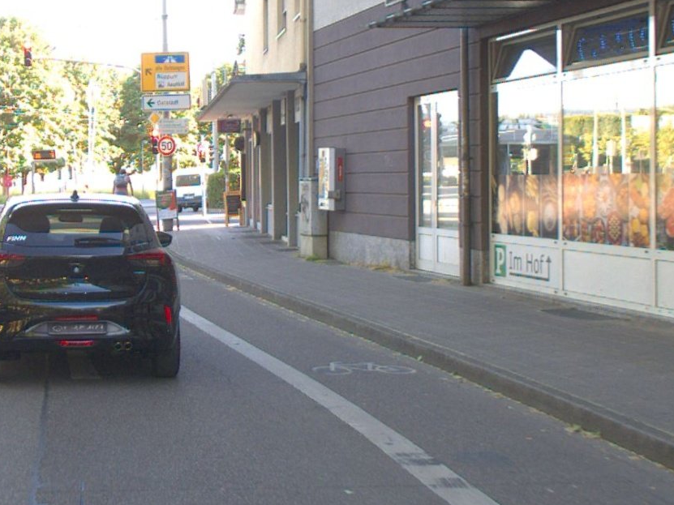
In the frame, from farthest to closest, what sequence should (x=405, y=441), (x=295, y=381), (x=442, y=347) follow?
(x=442, y=347) → (x=295, y=381) → (x=405, y=441)

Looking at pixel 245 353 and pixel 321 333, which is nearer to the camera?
pixel 245 353

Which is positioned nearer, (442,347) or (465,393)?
(465,393)

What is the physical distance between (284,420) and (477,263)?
8.55m

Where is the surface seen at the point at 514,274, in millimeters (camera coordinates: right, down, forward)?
(2159, 246, 16292)

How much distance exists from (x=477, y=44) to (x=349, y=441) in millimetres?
9591

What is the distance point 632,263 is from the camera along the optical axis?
1359 centimetres

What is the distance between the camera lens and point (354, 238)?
22.1 metres

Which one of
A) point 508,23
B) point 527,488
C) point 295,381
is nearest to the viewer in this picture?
point 527,488

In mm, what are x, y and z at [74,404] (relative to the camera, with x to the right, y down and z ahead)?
(-1873, 1034, 9264)

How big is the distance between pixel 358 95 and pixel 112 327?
12.6m

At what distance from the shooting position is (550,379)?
986cm

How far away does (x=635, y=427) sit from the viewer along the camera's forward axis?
821 centimetres

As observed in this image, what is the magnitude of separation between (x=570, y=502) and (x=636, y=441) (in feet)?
5.14

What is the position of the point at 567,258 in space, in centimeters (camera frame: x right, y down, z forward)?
(256, 6, 1491)

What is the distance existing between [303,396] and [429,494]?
121 inches

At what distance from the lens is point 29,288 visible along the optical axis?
379 inches

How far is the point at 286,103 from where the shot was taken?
91.9 ft

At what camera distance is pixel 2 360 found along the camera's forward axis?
32.8 ft

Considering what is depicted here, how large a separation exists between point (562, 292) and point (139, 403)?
698 cm

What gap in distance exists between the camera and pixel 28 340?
976 cm

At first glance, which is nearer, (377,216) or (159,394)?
(159,394)

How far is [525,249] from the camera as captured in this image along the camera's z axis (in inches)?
629
